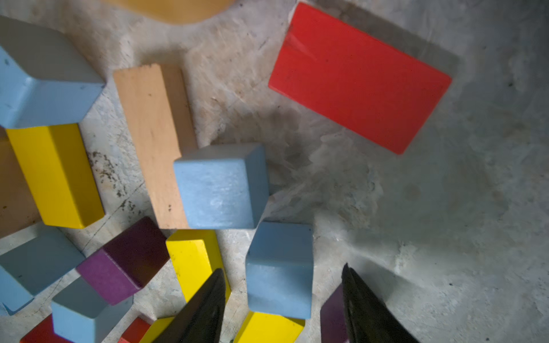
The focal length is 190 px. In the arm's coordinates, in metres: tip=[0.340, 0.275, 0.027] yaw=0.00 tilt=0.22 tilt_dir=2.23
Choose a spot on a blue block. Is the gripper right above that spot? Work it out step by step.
Blue block: at (279, 257)
Where the gripper would land: (280, 279)
Error right in the picture ≈ 0.000 m
Error up in the picture ≈ 0.017 m
Picture right, in the arm's axes = (cos(yaw), sin(yaw)) = (cos(0.00), sin(0.00)) = (1.000, 0.000)
Picture up, in the arm's axes = (-sin(yaw), cos(yaw)) = (0.000, 1.000)
Move = error right · picture right + error up · picture up = 0.000 · (1.000, 0.000) + 0.017 · (0.000, 1.000) = (0.000, 0.017) m
New position = tip + move = (0.340, 0.275) + (0.000, 0.017) = (0.340, 0.292) m
Length of the move = √(0.000² + 0.017²) = 0.017 m
Lined up (within 0.02 m)? 0.017 < 0.02, so yes
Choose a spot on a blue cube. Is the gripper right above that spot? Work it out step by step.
Blue cube: at (52, 86)
Where the gripper would land: (280, 279)
Error right in the picture ≈ -0.096 m
Error up in the picture ≈ 0.084 m
Picture right, in the arm's axes = (cos(yaw), sin(yaw)) = (cos(0.00), sin(0.00)) = (1.000, 0.000)
Picture up, in the arm's axes = (-sin(yaw), cos(yaw)) = (0.000, 1.000)
Move = error right · picture right + error up · picture up = -0.096 · (1.000, 0.000) + 0.084 · (0.000, 1.000) = (-0.096, 0.084) m
New position = tip + move = (0.340, 0.275) + (-0.096, 0.084) = (0.244, 0.359) m
Length of the move = √((-0.096)² + 0.084²) = 0.128 m
Lined up (within 0.02 m)? 0.128 ≥ 0.02, so no
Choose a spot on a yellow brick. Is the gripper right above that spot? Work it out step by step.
Yellow brick: at (58, 199)
Where the gripper would land: (280, 279)
Error right in the picture ≈ -0.129 m
Error up in the picture ≈ 0.029 m
Picture right, in the arm's axes = (cos(yaw), sin(yaw)) = (cos(0.00), sin(0.00)) = (1.000, 0.000)
Picture up, in the arm's axes = (-sin(yaw), cos(yaw)) = (0.000, 1.000)
Move = error right · picture right + error up · picture up = -0.129 · (1.000, 0.000) + 0.029 · (0.000, 1.000) = (-0.129, 0.029) m
New position = tip + move = (0.340, 0.275) + (-0.129, 0.029) = (0.211, 0.304) m
Length of the move = √((-0.129)² + 0.029²) = 0.132 m
Lined up (within 0.02 m)? 0.132 ≥ 0.02, so no
